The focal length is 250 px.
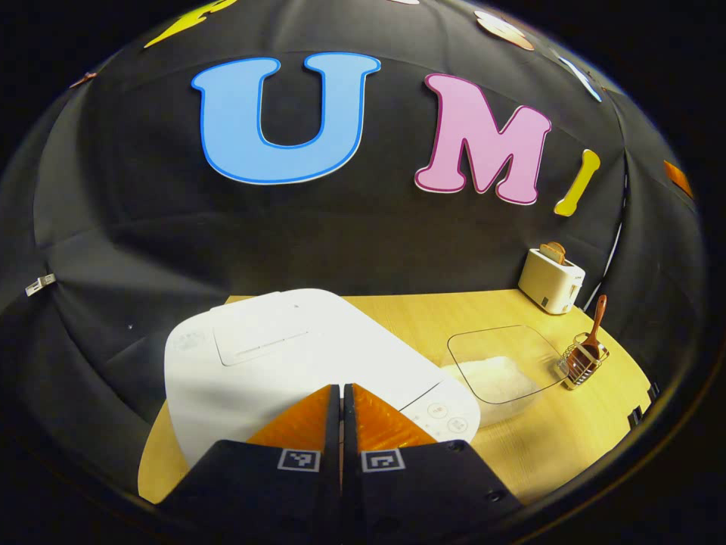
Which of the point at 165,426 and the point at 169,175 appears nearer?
the point at 165,426

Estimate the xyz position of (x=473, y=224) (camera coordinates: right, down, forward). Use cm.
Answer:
(26.8, -13.2, 53.5)

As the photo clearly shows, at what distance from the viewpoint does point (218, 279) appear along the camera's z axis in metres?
0.53

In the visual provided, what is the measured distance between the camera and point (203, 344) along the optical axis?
17.3 cm

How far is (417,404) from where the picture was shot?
0.449 ft

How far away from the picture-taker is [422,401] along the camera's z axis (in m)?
0.14

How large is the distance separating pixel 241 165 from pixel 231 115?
0.376 ft

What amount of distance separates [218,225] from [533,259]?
86.0cm

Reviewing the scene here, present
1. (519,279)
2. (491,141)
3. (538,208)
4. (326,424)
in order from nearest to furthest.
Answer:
(326,424), (491,141), (538,208), (519,279)

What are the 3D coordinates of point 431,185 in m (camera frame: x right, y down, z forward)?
(0.140, -0.197, 0.446)

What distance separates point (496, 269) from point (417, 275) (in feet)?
0.85

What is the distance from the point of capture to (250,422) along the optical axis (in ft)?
0.39

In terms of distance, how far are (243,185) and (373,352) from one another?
39.0cm

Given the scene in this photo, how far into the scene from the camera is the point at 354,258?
55.4 centimetres

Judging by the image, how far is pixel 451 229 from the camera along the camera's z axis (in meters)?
0.54

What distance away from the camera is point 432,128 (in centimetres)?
36.8

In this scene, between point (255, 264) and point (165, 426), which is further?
point (255, 264)
